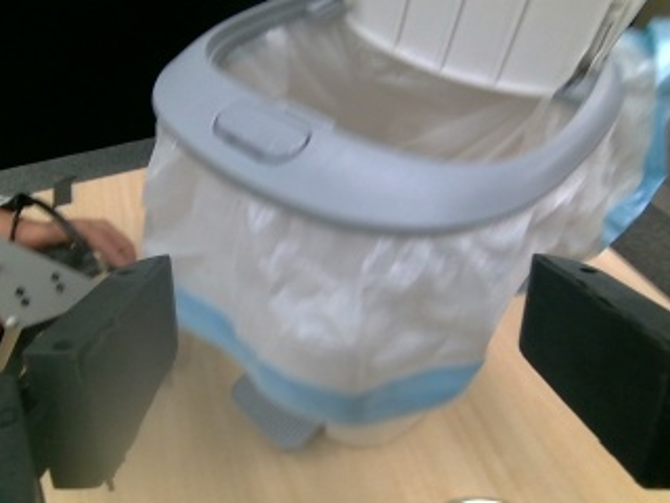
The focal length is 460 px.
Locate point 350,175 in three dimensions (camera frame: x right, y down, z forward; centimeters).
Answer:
(0.5, -2.6, 15.5)

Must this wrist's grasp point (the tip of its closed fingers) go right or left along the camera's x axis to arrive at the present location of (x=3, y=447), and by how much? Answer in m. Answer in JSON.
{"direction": "left", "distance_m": 0.039}

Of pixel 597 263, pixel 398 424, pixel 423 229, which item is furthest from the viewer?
pixel 597 263

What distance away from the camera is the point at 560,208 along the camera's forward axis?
6.65 inches

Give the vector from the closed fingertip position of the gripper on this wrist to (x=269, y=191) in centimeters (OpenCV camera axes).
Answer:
(-2.5, -2.7, 4.2)

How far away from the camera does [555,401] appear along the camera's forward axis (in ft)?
1.208

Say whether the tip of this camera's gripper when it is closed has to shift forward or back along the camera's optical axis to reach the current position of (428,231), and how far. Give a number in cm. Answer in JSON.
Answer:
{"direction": "forward", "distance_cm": 3.4}

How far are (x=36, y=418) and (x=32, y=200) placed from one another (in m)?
0.350

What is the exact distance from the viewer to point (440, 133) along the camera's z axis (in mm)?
324

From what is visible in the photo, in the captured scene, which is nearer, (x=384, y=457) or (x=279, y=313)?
(x=279, y=313)

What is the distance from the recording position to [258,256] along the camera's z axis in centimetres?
16.3

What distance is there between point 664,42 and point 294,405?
0.230 metres

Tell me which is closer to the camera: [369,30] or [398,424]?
[369,30]

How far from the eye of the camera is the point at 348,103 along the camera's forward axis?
0.327 m

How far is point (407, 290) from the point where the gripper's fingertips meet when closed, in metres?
0.045

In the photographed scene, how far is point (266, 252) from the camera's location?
0.532 feet

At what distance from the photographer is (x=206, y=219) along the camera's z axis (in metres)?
0.194

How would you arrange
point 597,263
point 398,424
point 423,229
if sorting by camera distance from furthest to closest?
point 597,263, point 398,424, point 423,229

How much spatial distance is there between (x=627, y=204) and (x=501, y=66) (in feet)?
0.311

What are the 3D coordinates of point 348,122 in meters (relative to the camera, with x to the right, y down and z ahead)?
(0.010, -0.096, 0.341)

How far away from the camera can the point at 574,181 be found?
17.3 centimetres

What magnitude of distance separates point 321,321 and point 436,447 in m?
0.229

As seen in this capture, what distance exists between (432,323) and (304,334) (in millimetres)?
45

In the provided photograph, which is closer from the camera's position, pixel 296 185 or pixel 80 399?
pixel 80 399

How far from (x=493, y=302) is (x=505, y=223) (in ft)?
0.089

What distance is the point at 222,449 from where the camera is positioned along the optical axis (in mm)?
330

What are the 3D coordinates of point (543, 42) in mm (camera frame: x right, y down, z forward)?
(103, -103, 230)
